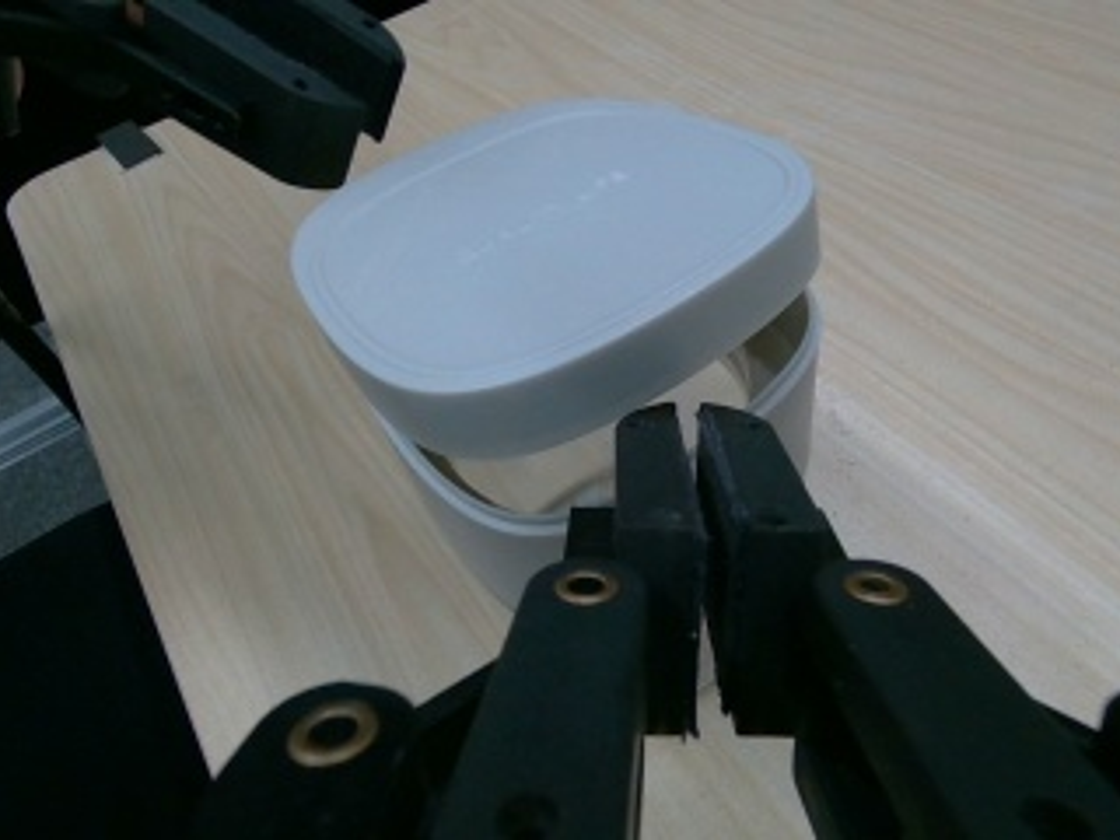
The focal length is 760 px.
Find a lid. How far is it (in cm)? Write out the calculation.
Position in the image: (558, 264)
Edges: (353, 371), (776, 144)
Apparent span = sqrt((776 - 353)**2 + (371 - 144)**2) = 480 px
Real span ~ 6.5 cm
Depth = focal length * real span / apparent span = 760 * 6.5 / 480 = 10.3 cm
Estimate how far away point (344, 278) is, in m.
0.11
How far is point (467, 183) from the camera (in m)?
0.13
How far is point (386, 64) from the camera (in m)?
0.16
